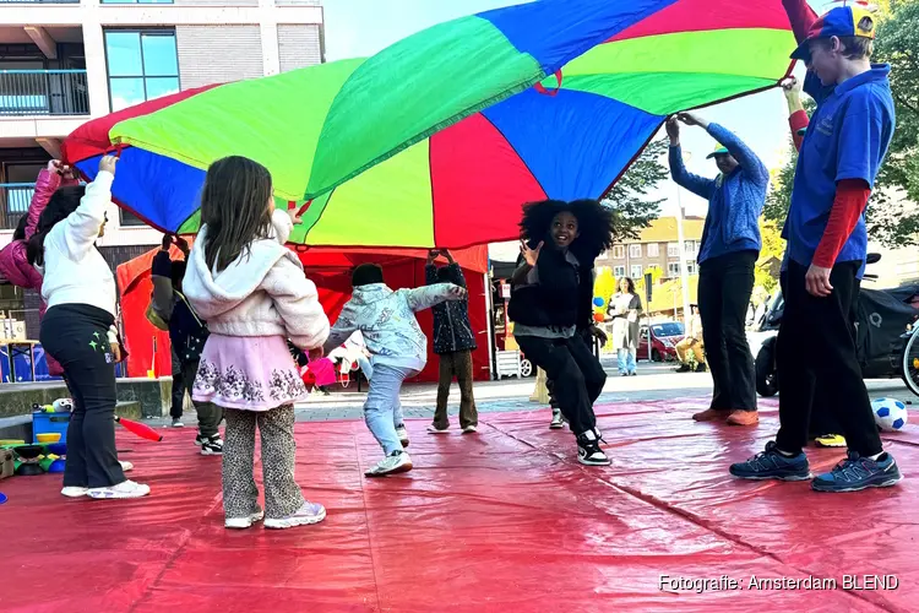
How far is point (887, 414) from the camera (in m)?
4.62
